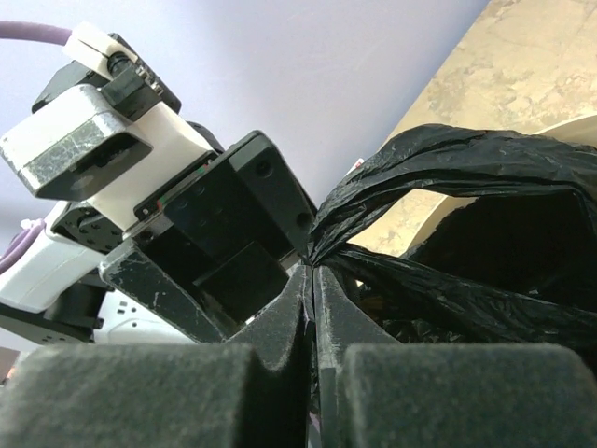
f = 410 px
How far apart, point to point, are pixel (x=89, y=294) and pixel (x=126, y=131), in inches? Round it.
Roughly 15 in.
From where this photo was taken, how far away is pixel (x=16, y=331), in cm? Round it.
It's 45 cm away.
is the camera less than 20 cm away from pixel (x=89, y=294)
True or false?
False.
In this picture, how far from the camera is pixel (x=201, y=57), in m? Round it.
Around 0.65 m.
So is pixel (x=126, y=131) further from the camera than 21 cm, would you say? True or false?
False.
